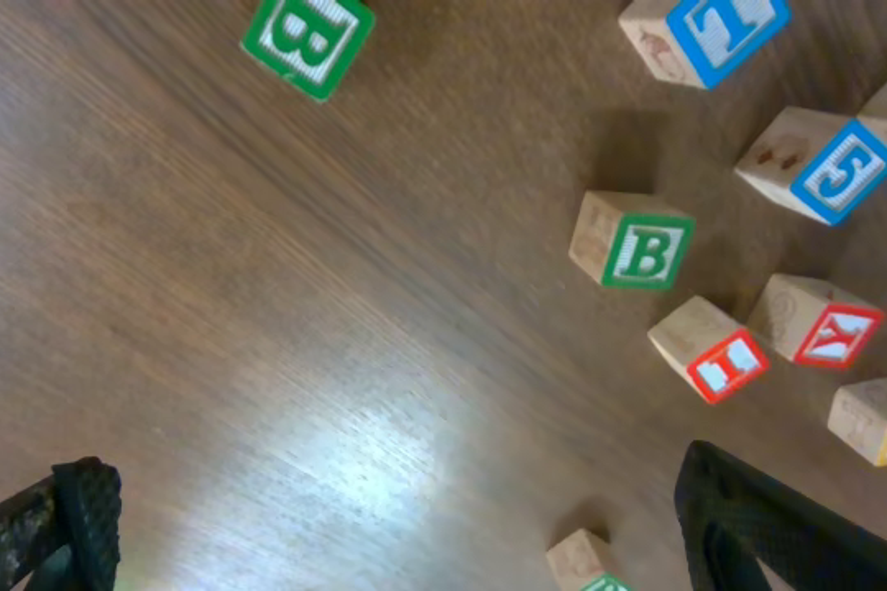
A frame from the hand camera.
### The green-edged cube at [588, 563] sideways from the fingers: how far? [cm]
12 cm right

### From the fingertips, how far forward (along the gripper axis) is the green-edged cube at [588, 563]? [cm]
14 cm

### wrist camera vertical offset from the gripper's centerline to the green-edged cube at [588, 563]
[cm]
20 cm down

